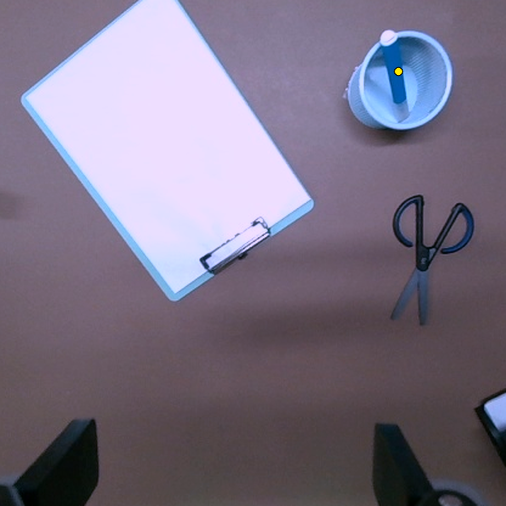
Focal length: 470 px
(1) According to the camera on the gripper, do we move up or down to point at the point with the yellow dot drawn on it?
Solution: Up.
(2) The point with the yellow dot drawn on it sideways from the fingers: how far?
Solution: Right by 142 mm.
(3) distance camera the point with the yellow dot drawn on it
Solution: 470 mm.
